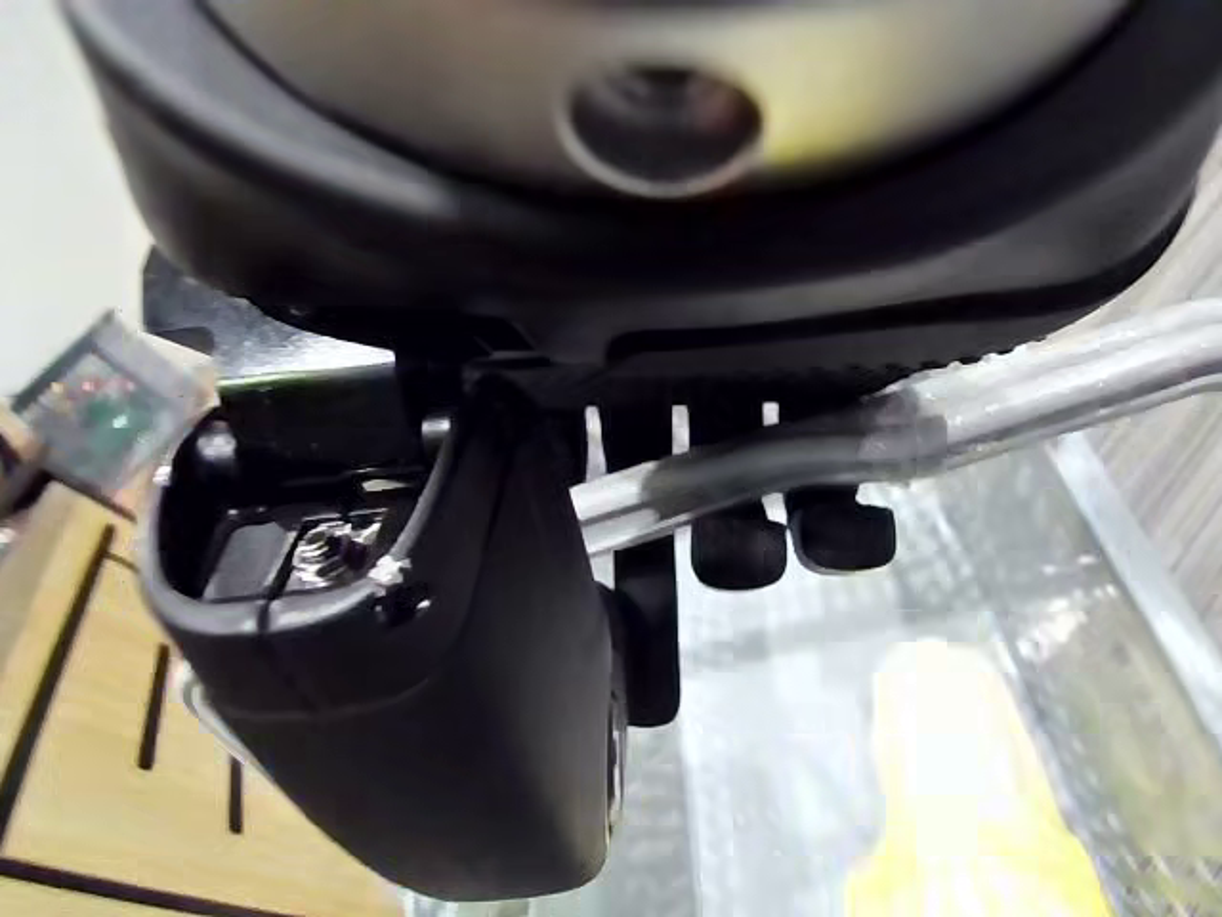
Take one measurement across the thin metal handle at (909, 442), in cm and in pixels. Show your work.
True size ≈ 1.6 cm
Edges: (893, 388), (919, 476)
Apparent size = √((919 − 893)² + (476 − 388)²) = 92 px
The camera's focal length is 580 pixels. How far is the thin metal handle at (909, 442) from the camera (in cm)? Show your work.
Distance from the camera = focal length × true size / apparent size = 580 × 1.6 / 92 = 10.1 cm
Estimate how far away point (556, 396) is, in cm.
7.6
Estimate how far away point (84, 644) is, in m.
0.482
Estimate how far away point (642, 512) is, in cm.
10.5
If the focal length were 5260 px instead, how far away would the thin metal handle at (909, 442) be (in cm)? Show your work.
Distance from the camera = focal length × true size / apparent size = 5260 × 1.6 / 92 = 91.5 cm
